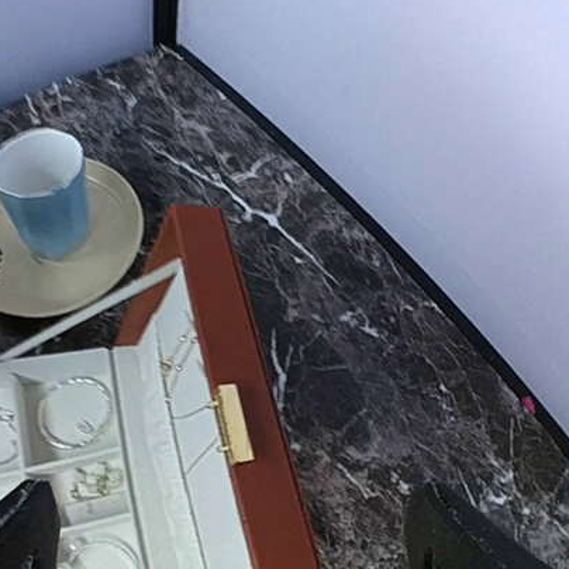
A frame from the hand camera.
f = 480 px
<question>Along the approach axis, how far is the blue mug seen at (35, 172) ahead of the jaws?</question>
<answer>36.2 cm</answer>
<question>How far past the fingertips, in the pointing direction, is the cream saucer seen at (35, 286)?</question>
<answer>33.1 cm</answer>
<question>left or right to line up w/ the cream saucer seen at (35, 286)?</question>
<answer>left</answer>
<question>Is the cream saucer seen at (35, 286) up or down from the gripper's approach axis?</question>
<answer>down</answer>
